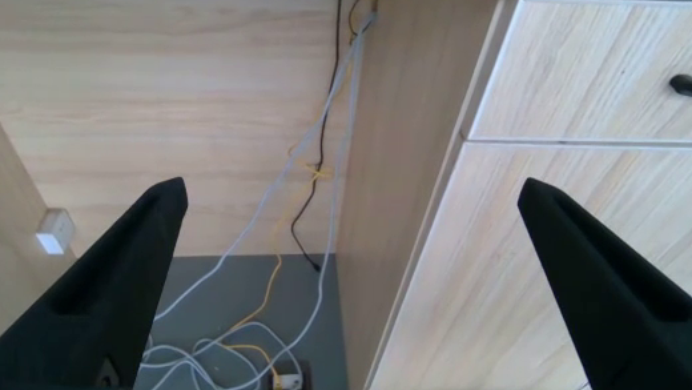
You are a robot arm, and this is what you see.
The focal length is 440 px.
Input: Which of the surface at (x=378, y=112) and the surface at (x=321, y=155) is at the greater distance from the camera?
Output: Seen from the camera, of the surface at (x=378, y=112) and the surface at (x=321, y=155) the further one is the surface at (x=321, y=155).
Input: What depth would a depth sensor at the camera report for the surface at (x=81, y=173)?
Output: The camera is separated from the surface at (x=81, y=173) by 102.8 centimetres.
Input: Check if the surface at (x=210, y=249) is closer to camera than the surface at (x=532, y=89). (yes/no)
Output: no
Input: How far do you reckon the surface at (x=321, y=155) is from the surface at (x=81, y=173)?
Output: From the surface at (x=321, y=155) to the surface at (x=81, y=173) it is 56.1 centimetres.
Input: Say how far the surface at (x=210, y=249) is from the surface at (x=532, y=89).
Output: distance from the surface at (x=210, y=249) to the surface at (x=532, y=89) is roughly 105.3 centimetres
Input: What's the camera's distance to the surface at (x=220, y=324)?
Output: Along the camera's viewing axis, the surface at (x=220, y=324) is 113.6 centimetres out.
